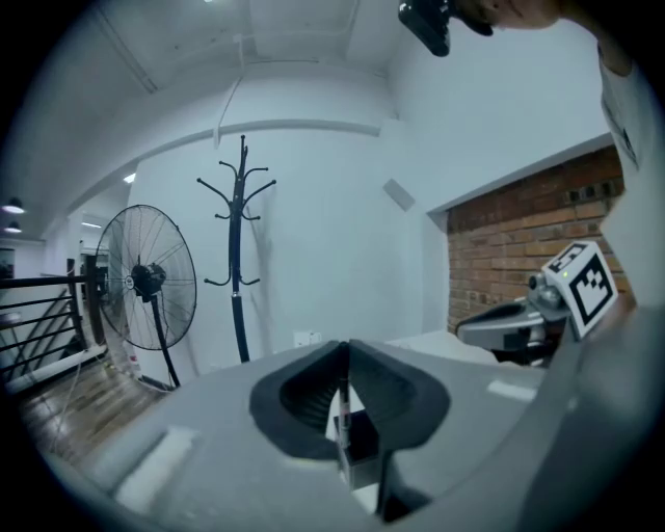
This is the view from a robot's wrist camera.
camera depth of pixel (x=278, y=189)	0.864 m
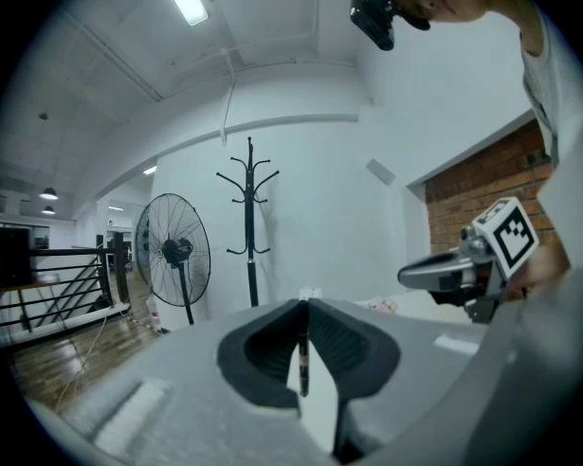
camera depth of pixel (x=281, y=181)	1.030 m
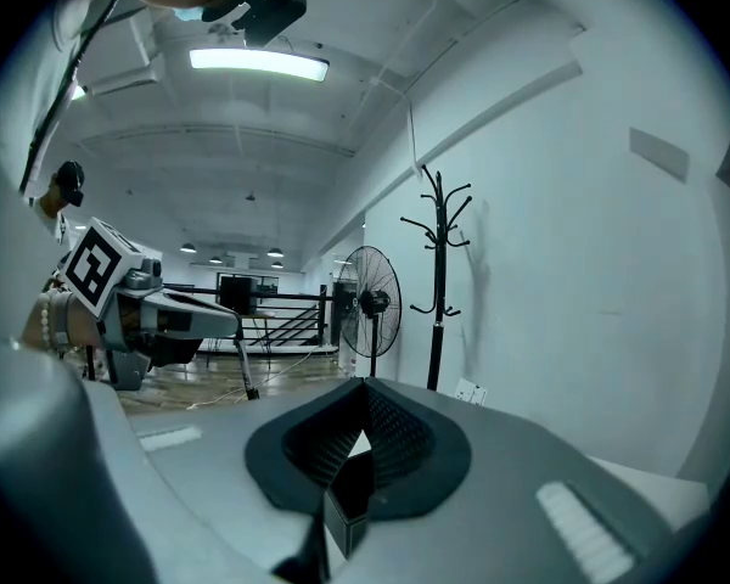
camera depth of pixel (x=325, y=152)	2.377 m
